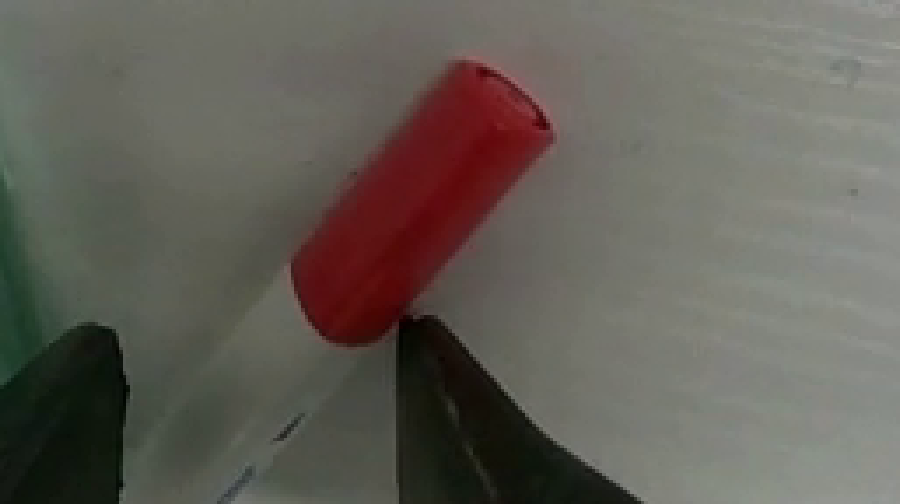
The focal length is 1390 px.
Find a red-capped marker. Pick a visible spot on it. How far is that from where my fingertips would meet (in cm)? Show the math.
Where the fingertips would meet: at (259, 350), depth ≈ 14.9 cm
Red-capped marker: at (478, 127), depth ≈ 13.6 cm
Ahead = object depth - fingertip depth = 13.6 - 14.9 = -1.3 cm
Right of the fingertips ≈ 2.2 cm
Down from the fingertips ≈ -2.3 cm
Distance = √(ahead² + right² + down²) = √((-1.3)² + 2.2² + (-2.3)²) = 3.4 cm
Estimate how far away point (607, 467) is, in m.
0.15
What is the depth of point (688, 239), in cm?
14.0
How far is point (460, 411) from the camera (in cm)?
11.3
